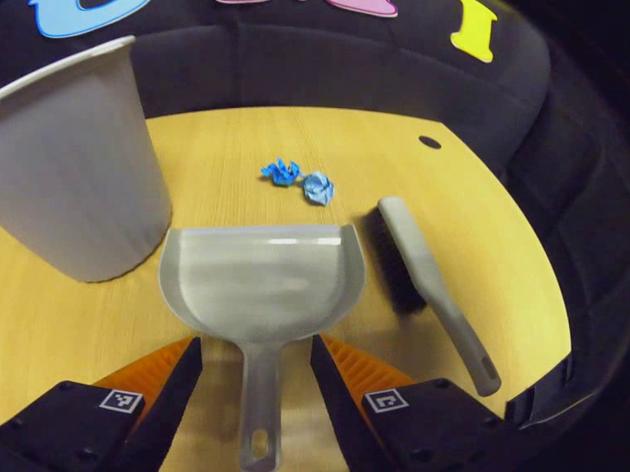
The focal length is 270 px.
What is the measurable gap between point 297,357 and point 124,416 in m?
0.15

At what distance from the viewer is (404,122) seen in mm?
515

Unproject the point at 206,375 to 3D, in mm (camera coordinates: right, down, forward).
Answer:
(-78, 124, 166)

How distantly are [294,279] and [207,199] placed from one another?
0.514ft

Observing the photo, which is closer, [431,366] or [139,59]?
[431,366]

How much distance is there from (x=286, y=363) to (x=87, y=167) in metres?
0.21

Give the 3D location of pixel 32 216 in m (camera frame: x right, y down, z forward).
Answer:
(-0.179, -0.019, 0.096)

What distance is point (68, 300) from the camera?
17.3 centimetres

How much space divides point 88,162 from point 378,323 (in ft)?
0.86

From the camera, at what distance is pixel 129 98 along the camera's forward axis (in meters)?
0.12

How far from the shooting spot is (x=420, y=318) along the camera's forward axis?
228 mm

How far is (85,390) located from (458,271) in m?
0.33

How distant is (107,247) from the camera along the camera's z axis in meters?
0.17

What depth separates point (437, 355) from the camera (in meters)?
0.21

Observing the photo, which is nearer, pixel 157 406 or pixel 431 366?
pixel 157 406

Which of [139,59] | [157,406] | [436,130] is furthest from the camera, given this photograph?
[436,130]

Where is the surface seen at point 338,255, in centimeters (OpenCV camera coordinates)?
(2.2, 2.0, 24.6)

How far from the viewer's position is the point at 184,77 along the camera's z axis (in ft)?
1.18

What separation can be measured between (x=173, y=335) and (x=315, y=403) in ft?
0.44

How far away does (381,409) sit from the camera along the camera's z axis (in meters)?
0.07

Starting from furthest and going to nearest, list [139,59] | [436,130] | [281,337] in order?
[436,130] > [139,59] > [281,337]

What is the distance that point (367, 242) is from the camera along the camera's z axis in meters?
0.28

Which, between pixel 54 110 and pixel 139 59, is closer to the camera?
pixel 54 110
